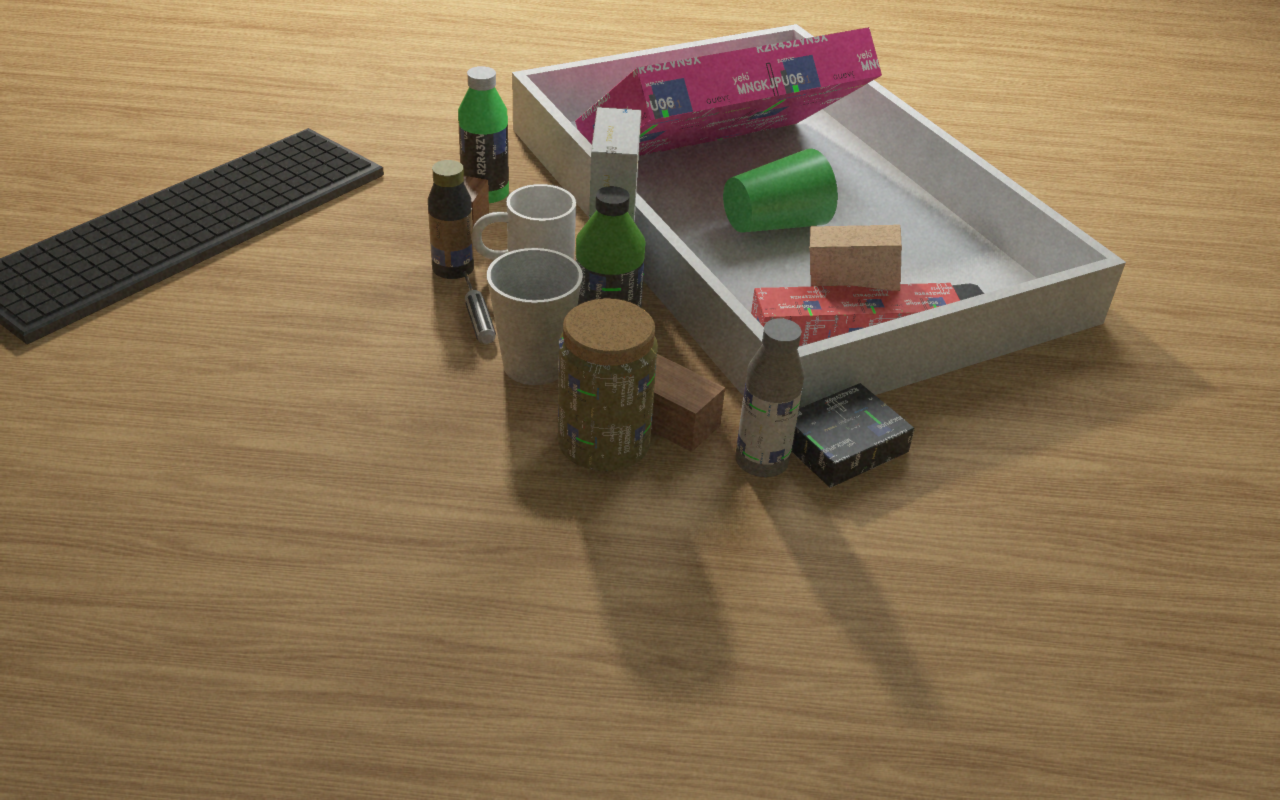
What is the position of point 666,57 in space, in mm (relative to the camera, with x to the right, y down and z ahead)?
(33, -425, 1531)

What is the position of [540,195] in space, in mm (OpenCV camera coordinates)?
(-102, -210, 1264)

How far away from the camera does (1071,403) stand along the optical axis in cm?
115.6

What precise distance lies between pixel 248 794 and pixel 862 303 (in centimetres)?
70.5

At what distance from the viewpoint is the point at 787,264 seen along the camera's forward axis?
1.30 metres

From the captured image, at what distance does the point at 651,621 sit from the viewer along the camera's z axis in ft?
3.05

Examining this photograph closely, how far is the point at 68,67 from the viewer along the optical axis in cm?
157.0

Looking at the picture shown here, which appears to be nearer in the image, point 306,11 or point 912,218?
point 912,218

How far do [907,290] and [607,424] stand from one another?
14.87 inches

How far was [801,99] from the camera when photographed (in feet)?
4.54

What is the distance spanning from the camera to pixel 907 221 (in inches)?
54.52

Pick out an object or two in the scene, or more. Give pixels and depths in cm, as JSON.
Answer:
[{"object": "bottle", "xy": [771, 401], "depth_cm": 100.2}, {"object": "cup", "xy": [532, 319], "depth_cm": 107.4}]

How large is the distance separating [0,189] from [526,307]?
2.218ft

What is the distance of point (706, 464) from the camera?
1.06m

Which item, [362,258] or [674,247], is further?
[362,258]

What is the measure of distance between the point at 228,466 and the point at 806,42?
75.2 cm

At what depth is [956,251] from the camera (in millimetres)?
1342

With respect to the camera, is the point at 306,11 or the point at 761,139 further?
the point at 306,11
